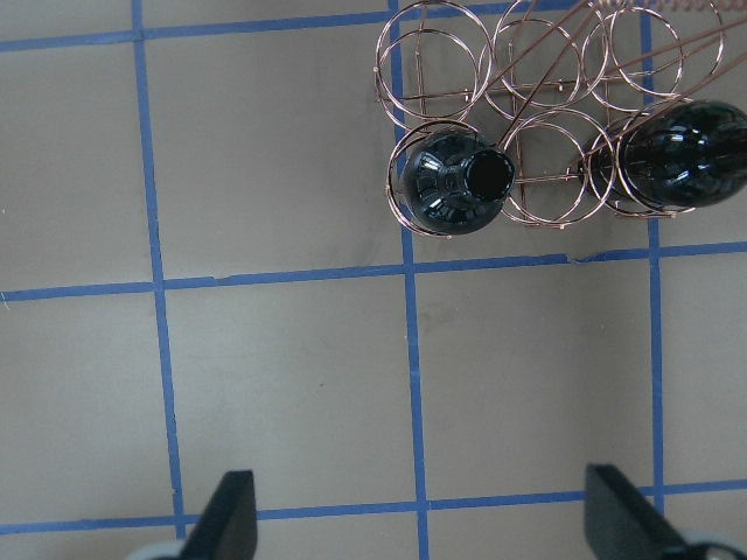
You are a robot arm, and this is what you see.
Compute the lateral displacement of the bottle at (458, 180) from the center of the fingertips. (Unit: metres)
right by 0.030 metres
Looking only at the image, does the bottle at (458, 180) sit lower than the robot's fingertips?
no
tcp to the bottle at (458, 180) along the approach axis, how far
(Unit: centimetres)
12.8 centimetres
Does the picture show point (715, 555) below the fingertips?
yes
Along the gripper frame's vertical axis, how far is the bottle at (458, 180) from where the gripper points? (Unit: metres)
up by 0.099 metres
